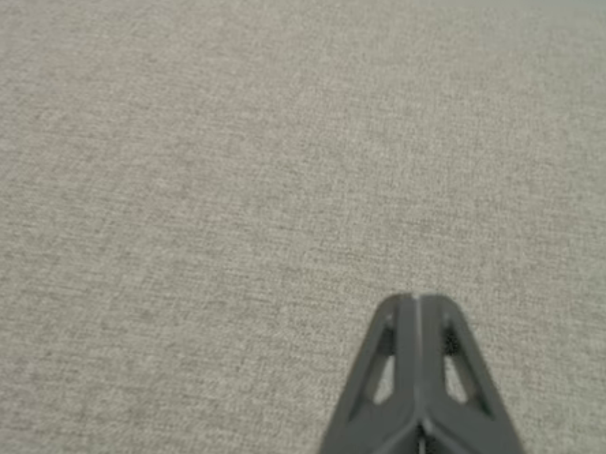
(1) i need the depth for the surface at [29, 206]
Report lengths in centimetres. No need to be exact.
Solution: roughly 21 cm
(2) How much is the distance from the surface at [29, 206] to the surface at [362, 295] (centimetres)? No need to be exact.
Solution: roughly 10 cm
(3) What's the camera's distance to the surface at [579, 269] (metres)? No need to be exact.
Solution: roughly 0.19 m
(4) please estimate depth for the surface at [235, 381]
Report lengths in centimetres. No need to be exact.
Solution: roughly 17 cm
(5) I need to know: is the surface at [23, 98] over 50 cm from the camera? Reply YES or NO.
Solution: NO
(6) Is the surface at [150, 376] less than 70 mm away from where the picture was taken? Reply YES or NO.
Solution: NO
